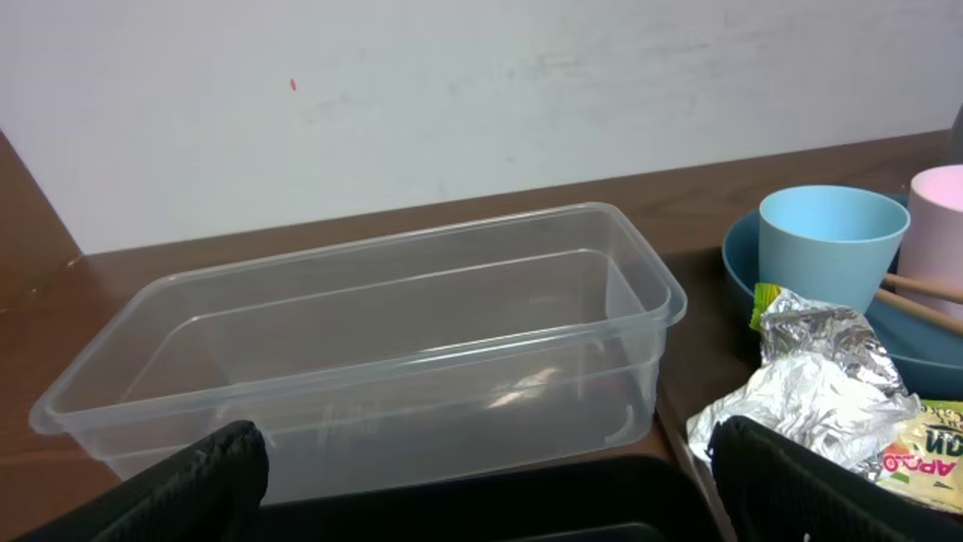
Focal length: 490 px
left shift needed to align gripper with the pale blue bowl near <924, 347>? Nope.
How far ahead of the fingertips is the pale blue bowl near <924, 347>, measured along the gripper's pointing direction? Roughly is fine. 7 in.
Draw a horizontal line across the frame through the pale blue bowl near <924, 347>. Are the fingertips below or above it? Below.
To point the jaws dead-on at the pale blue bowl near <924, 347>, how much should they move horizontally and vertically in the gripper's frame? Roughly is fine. Right: 11 in, then down: 4 in.
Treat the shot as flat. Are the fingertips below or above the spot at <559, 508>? Above.
